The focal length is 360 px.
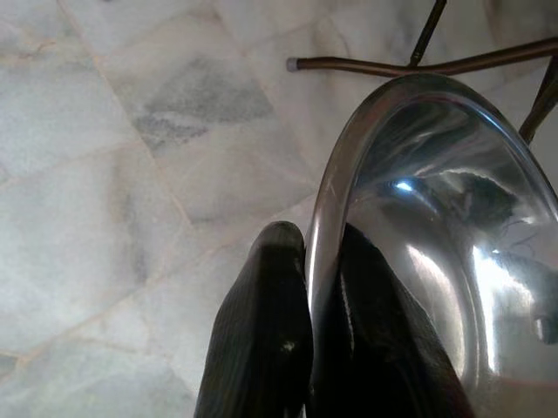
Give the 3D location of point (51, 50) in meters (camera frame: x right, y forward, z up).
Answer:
(-0.422, 0.650, 0.298)

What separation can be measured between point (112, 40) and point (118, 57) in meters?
0.034

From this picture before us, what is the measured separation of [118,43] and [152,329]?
539 mm

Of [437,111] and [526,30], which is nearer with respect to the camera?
[437,111]

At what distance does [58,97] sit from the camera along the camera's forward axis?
2.115ft

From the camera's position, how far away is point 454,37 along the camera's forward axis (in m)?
0.821

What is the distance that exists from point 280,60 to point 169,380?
651 millimetres

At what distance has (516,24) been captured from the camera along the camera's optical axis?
2.748ft

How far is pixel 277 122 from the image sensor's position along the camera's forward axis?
0.714 m

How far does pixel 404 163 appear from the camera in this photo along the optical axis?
155mm

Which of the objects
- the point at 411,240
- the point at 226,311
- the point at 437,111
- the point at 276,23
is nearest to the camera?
the point at 226,311

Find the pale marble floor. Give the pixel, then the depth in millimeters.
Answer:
(114,175), 648 millimeters

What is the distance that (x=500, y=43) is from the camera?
82.8cm

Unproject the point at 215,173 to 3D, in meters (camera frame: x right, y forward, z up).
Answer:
(-0.125, 0.680, 0.073)

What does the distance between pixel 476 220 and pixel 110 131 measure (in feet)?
2.134

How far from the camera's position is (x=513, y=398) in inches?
6.26

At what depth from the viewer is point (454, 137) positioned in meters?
0.152

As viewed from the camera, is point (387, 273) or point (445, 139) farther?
point (445, 139)
